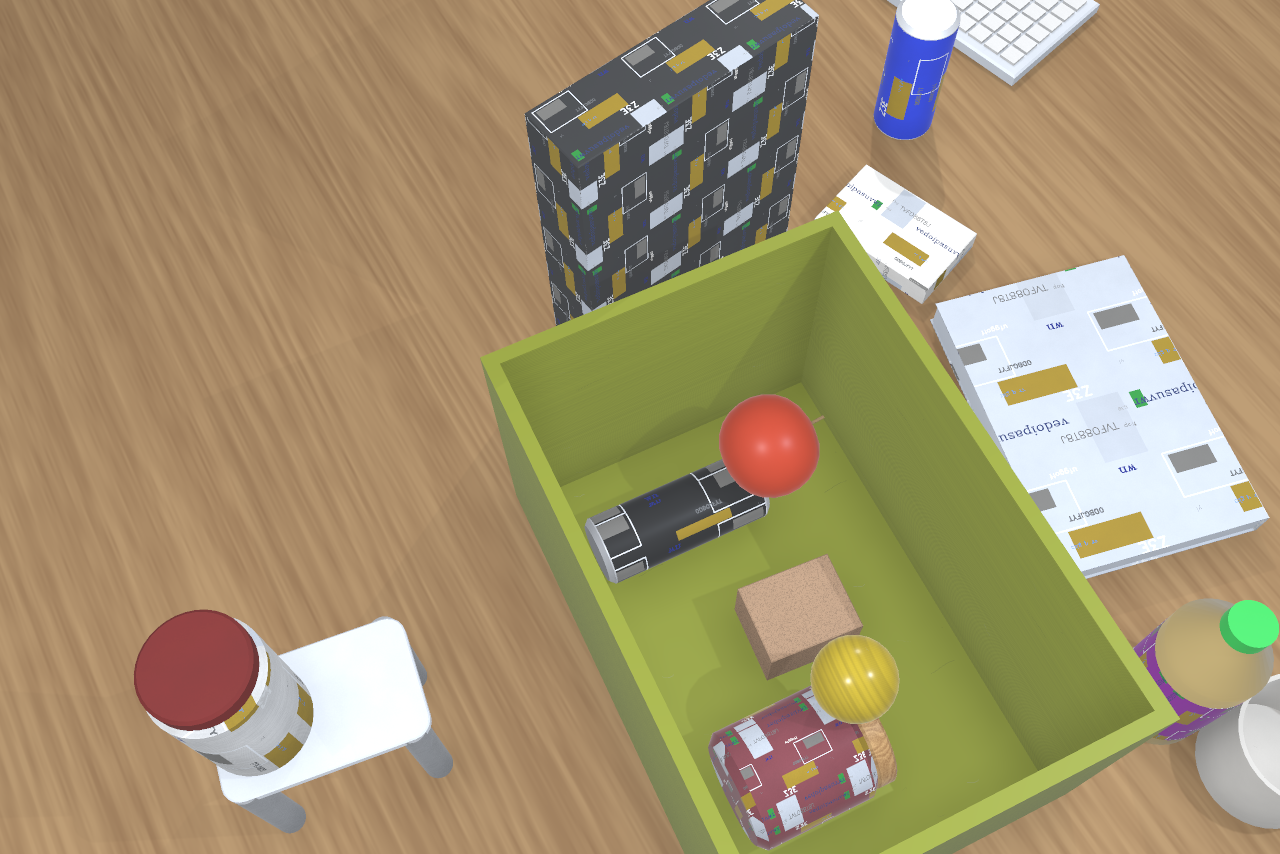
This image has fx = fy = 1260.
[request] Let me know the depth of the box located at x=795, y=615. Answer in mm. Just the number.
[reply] 895
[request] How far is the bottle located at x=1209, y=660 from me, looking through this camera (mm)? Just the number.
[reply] 782
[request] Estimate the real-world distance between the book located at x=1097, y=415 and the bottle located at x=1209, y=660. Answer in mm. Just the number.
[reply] 259
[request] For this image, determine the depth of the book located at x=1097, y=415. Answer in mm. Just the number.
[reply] 990
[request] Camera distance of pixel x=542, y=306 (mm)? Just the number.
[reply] 1074
